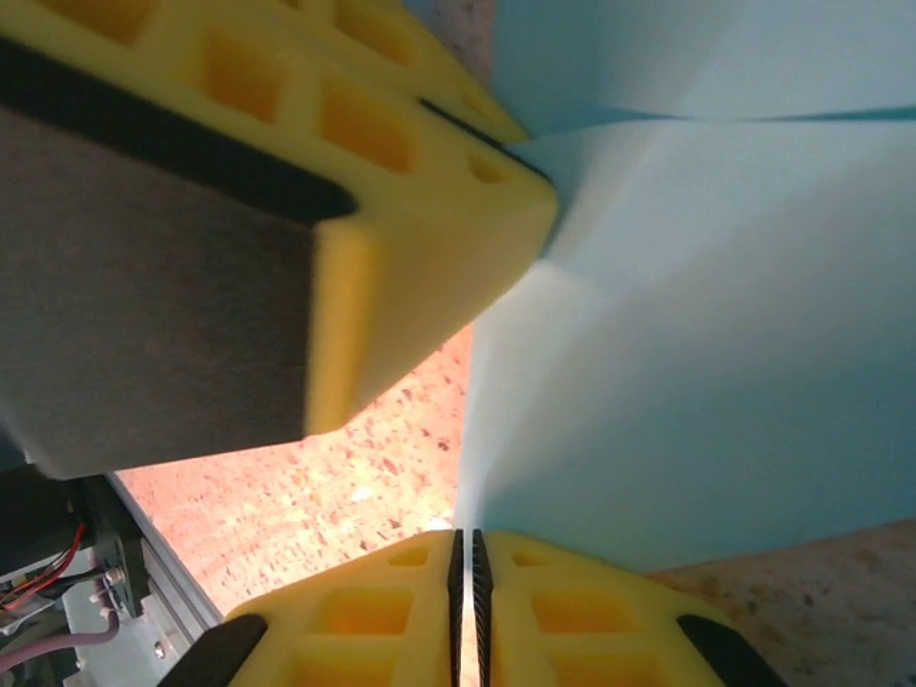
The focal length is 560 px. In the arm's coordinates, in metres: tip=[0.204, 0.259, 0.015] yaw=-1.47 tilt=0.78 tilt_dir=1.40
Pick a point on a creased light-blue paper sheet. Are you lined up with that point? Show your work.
Creased light-blue paper sheet: pixel (692, 394)
Spot straight below the gripper: (503, 534)
Error right in the image ≈ 0.031 m
Error up in the image ≈ 0.034 m
Image right, in the arm's axes = (cos(yaw), sin(yaw)) = (cos(-1.47), sin(-1.47)) = (0.101, -0.995)
Image up, in the arm's axes = (-sin(yaw), cos(yaw)) = (0.995, 0.101)
Move = error right * image right + error up * image up = 0.031 * (0.101, -0.995) + 0.034 * (0.995, 0.101) = (0.037, -0.027) m
Target = tip + move = (0.204, 0.259) + (0.037, -0.027) = (0.241, 0.232) m
Length of the move = sqrt(0.037^2 + (-0.027)^2) = 0.046 m
Lined up (within 0.02 m)? 0.046 >= 0.02, so no
